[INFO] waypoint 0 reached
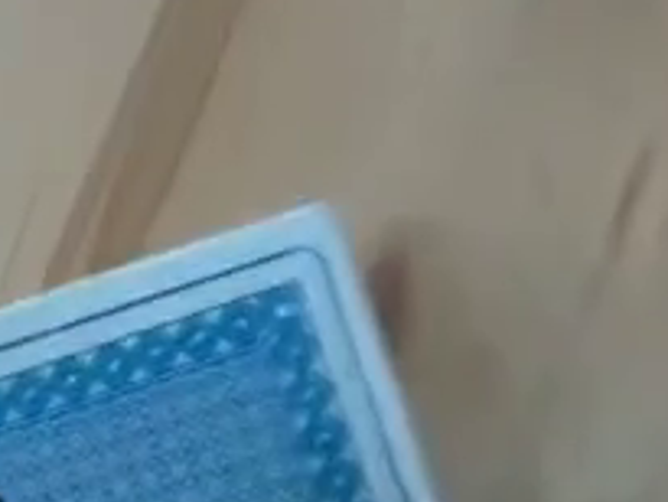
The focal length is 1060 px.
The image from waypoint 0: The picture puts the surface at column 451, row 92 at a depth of 15.7 cm.
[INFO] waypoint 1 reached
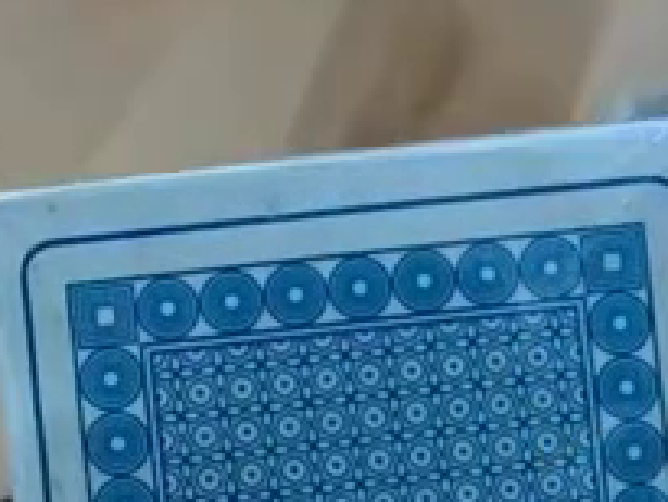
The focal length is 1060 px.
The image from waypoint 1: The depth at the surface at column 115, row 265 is 9.1 cm.
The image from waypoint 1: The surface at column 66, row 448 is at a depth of 8.8 cm.
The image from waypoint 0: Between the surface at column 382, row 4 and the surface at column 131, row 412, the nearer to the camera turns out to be the surface at column 131, row 412.
